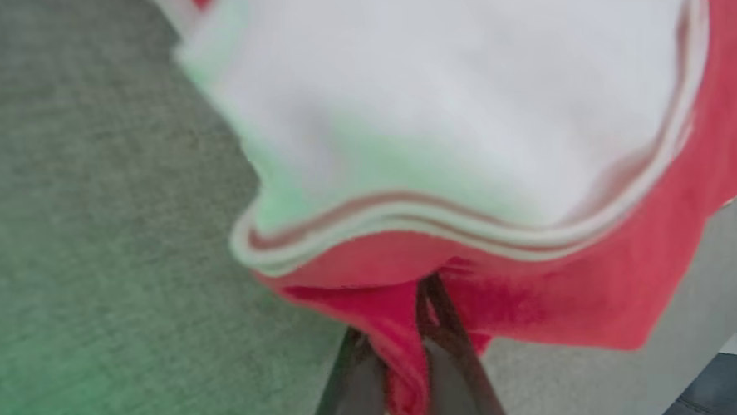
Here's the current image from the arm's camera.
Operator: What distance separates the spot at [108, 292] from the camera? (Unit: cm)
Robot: 7.6 cm
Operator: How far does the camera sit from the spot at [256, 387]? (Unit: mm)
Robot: 94 mm
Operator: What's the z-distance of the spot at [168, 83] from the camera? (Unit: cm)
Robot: 7.5 cm
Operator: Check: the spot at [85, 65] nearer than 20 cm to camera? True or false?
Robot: true
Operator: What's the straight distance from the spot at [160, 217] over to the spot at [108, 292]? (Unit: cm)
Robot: 1.6 cm
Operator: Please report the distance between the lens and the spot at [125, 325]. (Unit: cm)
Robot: 7.9 cm
